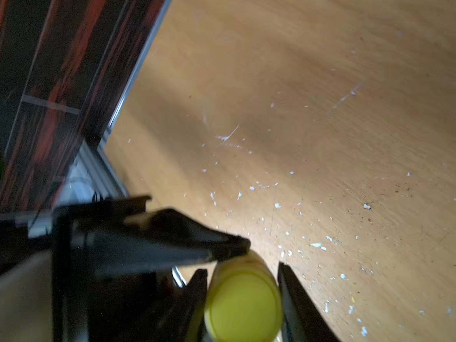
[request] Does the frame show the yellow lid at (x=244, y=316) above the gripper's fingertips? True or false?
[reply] false
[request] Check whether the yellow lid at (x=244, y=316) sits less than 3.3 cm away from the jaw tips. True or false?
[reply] true
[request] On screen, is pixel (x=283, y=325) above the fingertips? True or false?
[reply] false
